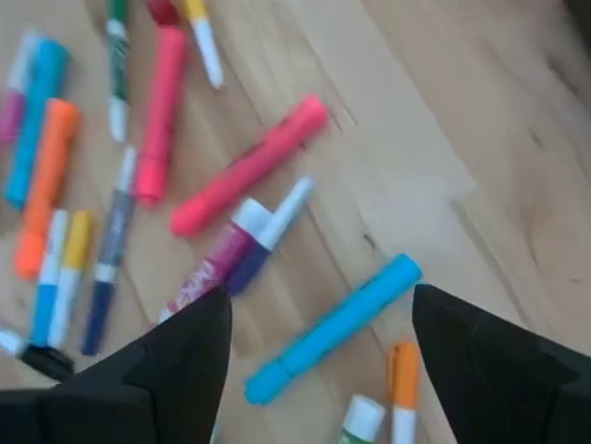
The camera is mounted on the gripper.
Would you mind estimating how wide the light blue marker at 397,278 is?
About 1.7 centimeters.
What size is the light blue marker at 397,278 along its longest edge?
About 12.0 centimeters.
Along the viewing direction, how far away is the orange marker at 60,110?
About 28.0 centimeters.
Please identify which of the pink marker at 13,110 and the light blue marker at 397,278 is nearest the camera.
The light blue marker.
